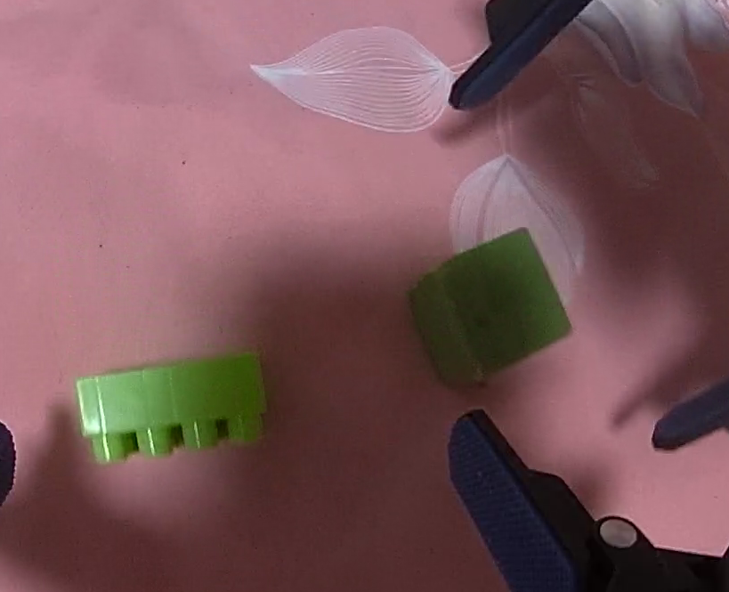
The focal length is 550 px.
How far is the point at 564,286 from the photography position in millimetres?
162

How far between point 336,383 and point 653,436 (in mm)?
86

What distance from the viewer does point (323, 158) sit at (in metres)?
0.16

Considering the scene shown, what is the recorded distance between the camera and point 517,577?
0.283 ft

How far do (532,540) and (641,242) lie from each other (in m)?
0.12

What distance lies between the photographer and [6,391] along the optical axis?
117mm

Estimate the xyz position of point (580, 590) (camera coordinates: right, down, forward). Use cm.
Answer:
(3.5, 4.4, 7.0)

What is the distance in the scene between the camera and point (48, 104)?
0.14 meters

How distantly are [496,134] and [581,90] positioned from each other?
0.155ft

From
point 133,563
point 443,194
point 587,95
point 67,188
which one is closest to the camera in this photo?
point 133,563

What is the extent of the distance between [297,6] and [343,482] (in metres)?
0.16

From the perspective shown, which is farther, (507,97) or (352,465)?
(507,97)

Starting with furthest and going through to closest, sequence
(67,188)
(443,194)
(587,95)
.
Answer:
(587,95) > (443,194) > (67,188)

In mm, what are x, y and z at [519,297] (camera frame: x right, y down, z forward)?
(38, 1, 131)

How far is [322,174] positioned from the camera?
15.6cm

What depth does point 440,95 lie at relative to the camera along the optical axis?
0.17m

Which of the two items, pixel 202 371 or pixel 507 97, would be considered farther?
pixel 507 97

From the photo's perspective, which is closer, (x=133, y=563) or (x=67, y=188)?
(x=133, y=563)

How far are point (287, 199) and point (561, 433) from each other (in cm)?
10.4

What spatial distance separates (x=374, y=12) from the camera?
0.18m

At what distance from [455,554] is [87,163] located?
0.497 ft

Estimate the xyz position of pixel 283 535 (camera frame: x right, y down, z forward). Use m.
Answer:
(-0.018, 0.060, 0.126)

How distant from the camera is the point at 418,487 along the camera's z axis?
137 mm
